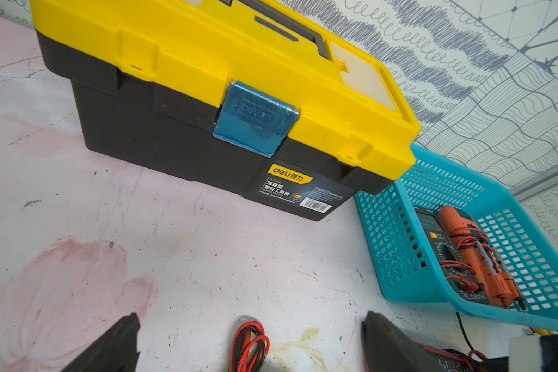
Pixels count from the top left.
the yellow-lidded black toolbox seen at (222, 93) horizontal side vs hand:
left
fingertip-to-multimeter seen at (445, 250) distance (cm):
44.6
the yellow-lidded black toolbox seen at (222, 93) vertical alignment error from the tool axis, hand camera (cm; positive means up):
6.9
the yellow-lidded black toolbox seen at (222, 93) ahead of fingertips along the tool axis (cm):
15.0
